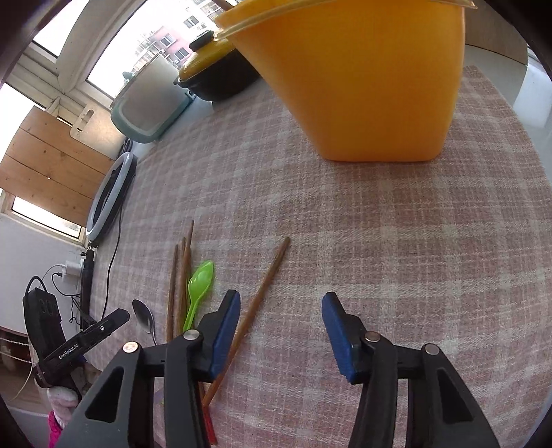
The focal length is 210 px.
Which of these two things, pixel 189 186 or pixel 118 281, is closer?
pixel 189 186

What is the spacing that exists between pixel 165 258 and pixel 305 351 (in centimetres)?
19.8

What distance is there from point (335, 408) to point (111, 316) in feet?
0.821

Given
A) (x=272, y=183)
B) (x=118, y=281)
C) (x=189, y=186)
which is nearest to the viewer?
(x=272, y=183)

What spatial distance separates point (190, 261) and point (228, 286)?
6.2 cm

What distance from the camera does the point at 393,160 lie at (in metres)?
0.143

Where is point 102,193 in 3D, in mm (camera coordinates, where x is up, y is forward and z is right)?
(141, 470, -534)

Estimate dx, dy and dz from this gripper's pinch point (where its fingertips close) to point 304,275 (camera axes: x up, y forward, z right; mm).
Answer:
(10, 26, 19)

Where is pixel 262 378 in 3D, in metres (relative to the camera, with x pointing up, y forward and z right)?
(-0.111, 0.143, -0.013)

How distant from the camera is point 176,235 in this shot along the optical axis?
23.9 cm

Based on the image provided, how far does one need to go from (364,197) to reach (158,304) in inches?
9.86

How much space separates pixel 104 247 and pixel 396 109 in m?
0.560

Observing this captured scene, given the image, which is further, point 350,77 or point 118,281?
point 118,281

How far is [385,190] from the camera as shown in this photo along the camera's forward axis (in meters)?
0.144

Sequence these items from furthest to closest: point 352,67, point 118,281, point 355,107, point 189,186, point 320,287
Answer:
point 118,281, point 189,186, point 320,287, point 355,107, point 352,67

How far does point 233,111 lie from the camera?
27.2cm

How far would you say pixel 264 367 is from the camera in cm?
14.6

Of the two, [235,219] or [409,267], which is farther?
[235,219]

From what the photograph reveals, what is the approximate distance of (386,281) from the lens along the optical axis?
12.7 centimetres

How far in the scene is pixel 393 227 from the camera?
0.442 ft

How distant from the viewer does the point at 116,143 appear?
519 millimetres

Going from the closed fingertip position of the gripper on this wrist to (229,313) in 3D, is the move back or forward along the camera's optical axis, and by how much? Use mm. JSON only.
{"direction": "back", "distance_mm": 36}

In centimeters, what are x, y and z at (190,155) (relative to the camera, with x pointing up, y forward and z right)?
(12.7, 28.2, -13.1)

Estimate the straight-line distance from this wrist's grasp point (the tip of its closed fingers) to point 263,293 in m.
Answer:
0.037

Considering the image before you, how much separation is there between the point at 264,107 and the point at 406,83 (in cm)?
21.3

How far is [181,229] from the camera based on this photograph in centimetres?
23.7

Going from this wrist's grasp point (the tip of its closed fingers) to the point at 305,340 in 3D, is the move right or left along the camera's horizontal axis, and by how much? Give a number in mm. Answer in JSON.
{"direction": "right", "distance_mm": 19}
